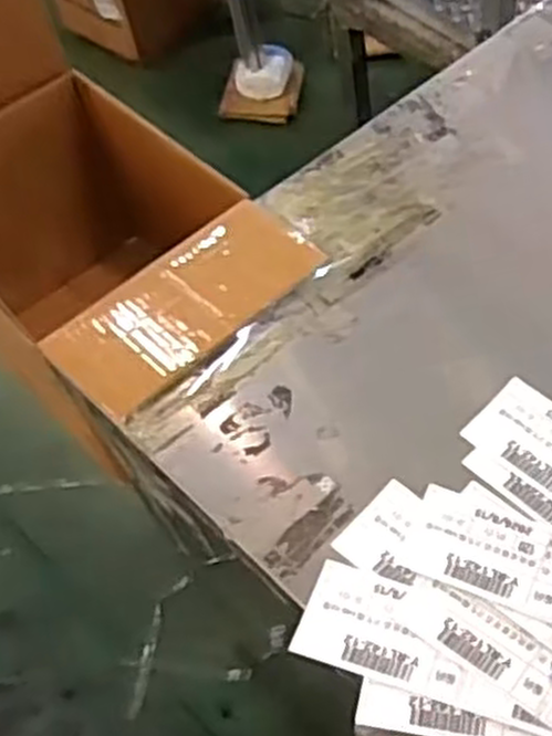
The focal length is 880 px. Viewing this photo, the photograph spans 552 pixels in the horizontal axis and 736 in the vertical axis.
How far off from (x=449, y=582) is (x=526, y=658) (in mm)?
80

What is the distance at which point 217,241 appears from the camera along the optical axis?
2.892 ft

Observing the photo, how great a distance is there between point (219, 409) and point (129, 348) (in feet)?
0.340

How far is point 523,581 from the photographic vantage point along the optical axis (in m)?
0.639

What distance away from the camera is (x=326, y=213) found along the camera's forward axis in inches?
35.23

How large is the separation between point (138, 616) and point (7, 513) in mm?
320

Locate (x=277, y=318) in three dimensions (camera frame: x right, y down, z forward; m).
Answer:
(0.005, -0.042, 0.834)

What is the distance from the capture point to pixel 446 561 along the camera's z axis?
0.660m

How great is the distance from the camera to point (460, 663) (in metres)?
0.613

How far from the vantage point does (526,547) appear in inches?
25.78

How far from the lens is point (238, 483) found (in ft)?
2.395

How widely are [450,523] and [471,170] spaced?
0.395 metres

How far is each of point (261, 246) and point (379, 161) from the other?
0.532ft

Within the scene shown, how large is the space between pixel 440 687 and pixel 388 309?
1.167 feet

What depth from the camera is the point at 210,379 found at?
80.5cm

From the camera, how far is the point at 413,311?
0.815m

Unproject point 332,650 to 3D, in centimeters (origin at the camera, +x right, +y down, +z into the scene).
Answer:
(4.2, 21.0, 63.6)

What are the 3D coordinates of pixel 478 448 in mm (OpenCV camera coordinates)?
(169, 68, 716)
